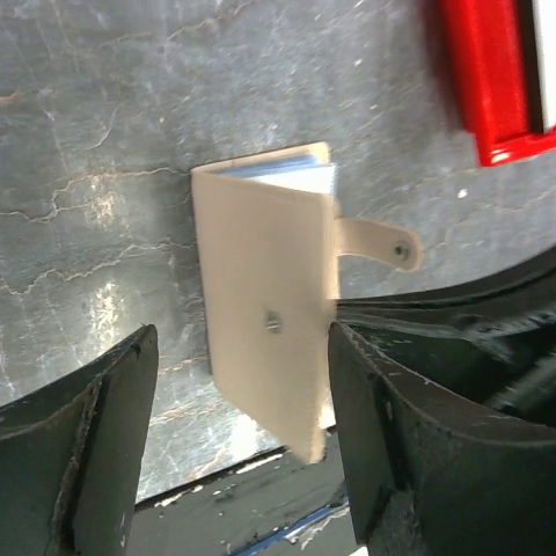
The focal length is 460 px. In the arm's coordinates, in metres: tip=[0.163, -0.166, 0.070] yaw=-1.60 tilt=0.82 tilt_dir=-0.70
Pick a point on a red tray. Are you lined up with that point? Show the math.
Red tray: pixel (484, 37)
Spot straight below the gripper: (160, 292)
Gap right in the picture ≈ 0.166 m
Gap up in the picture ≈ 0.119 m
Picture right, in the arm's axes = (cos(yaw), sin(yaw)) = (cos(-1.60), sin(-1.60)) = (-0.029, -1.000)
Picture up, in the arm's axes = (-sin(yaw), cos(yaw)) = (1.000, -0.029)
Move = gap right × picture right + gap up × picture up = 0.166 × (-0.029, -1.000) + 0.119 × (1.000, -0.029) = (0.114, -0.169) m
New position = tip + move = (0.163, -0.166) + (0.114, -0.169) = (0.277, -0.335) m
Length of the move = √(0.114² + (-0.169)²) = 0.204 m
Lined up (within 0.02 m)? 0.204 ≥ 0.02, so no
